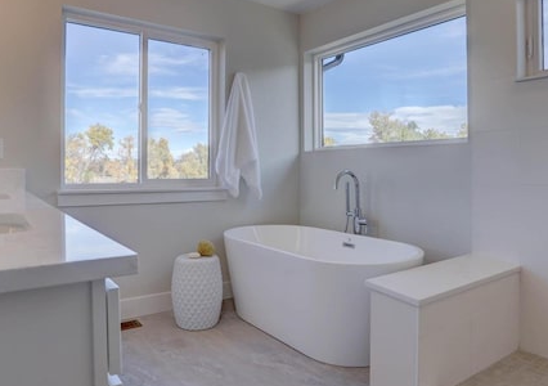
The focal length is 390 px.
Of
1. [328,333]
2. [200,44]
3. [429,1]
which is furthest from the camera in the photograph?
[200,44]

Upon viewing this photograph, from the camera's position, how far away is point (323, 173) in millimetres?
3228

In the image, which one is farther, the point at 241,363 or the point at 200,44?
the point at 200,44

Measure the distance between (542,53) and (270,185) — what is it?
77.9 inches

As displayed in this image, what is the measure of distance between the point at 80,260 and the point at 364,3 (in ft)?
9.30

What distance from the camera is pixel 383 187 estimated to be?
275 cm

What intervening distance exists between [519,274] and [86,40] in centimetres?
290

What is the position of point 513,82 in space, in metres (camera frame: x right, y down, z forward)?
(1.25, -0.57, 2.09)

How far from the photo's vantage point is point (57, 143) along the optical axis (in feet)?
7.75

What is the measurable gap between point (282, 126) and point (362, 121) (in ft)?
2.24

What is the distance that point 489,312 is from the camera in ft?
6.29

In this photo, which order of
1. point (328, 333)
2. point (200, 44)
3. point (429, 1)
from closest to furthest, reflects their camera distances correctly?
point (328, 333) → point (429, 1) → point (200, 44)

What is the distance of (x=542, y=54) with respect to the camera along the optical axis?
6.74 feet

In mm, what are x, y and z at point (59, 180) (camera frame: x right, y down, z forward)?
(-1311, -75, 2375)

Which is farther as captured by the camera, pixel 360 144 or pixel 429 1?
pixel 360 144

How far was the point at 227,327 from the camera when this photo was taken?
2.55 m

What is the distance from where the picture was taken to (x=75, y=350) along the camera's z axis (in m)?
0.66

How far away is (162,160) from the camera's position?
2837mm

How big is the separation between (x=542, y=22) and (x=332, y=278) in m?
1.71

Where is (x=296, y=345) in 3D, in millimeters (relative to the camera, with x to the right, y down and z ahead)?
(123, 856, 2227)

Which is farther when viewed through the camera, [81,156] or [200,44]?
[200,44]

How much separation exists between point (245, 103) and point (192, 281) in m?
1.35

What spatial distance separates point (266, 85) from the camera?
3232 millimetres
